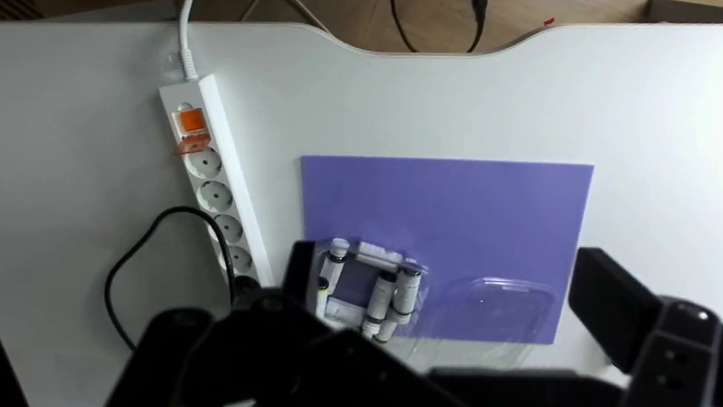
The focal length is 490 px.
Prompt: When you look at this picture and think about how far things are from the camera, which would you say is nearer, the surface at column 203, row 268 or the surface at column 440, row 18?
Response: Between the surface at column 203, row 268 and the surface at column 440, row 18, the lens is nearest to the surface at column 203, row 268.

Prompt: Which lies at the greater depth: the surface at column 181, row 146 or the surface at column 47, row 317?
Response: Between the surface at column 181, row 146 and the surface at column 47, row 317, the object deeper in the scene is the surface at column 47, row 317.

Prompt: the depth at the surface at column 332, row 160? [centimeters]
Response: From the lens, the surface at column 332, row 160 is about 56.3 centimetres away.

Prompt: Can you tell how far the surface at column 41, row 295 is from the camera? [centimeters]
Response: The range from the camera to the surface at column 41, row 295 is 67.6 centimetres.

Prompt: From this vantage point, how far off is the surface at column 639, row 127? [centimeters]
Response: The image puts the surface at column 639, row 127 at a depth of 53.1 centimetres.

Prompt: What's the straight distance from the surface at column 47, row 317 over to the surface at column 440, row 18? [centimeters]
Response: The 3D distance between the surface at column 47, row 317 and the surface at column 440, row 18 comes to 102.2 centimetres.

